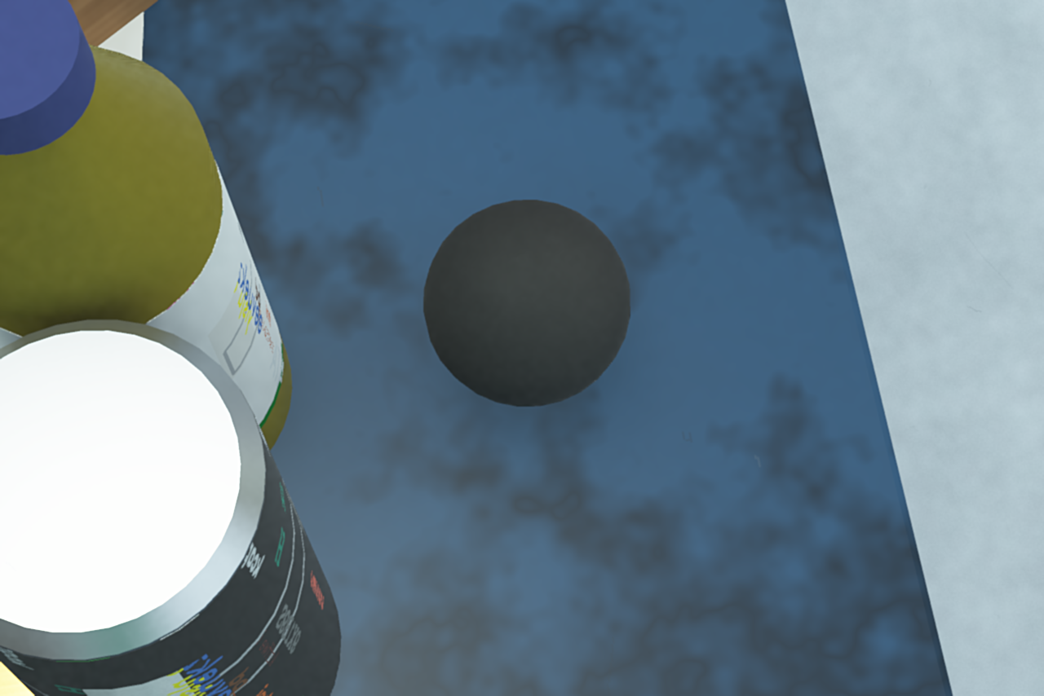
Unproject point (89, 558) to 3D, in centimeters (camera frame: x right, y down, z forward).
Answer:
(-7.7, 3.8, 40.9)

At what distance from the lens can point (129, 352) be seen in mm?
424

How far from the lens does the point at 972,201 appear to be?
1.327 m

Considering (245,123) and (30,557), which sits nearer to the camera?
(30,557)

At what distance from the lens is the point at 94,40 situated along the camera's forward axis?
58.7 cm

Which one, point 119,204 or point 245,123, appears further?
point 245,123

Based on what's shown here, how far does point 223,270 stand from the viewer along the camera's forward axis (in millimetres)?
467

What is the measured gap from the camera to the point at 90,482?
41.4cm

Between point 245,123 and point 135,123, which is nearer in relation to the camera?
point 135,123

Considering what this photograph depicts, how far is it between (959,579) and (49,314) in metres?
0.878

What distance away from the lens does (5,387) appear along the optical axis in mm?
423

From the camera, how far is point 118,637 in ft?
1.328

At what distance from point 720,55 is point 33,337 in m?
0.221

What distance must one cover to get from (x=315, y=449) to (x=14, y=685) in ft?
0.290

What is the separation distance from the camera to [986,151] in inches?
52.73

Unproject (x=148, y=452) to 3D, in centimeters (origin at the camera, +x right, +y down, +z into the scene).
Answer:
(-6.8, 1.9, 41.6)

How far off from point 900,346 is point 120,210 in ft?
3.005

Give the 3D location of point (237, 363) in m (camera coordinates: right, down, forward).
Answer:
(-0.062, 0.003, 0.497)

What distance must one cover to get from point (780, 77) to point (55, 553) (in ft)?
0.815

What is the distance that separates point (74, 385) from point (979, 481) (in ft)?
2.974

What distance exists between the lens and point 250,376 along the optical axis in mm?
509
